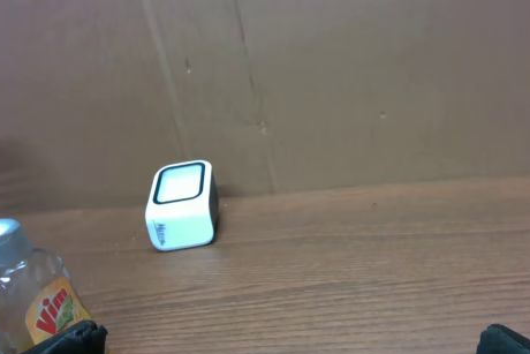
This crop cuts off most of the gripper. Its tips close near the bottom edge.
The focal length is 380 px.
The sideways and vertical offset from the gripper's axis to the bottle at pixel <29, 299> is 20 centimetres to the left and 10 centimetres down.
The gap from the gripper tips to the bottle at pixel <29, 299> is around 26 centimetres.
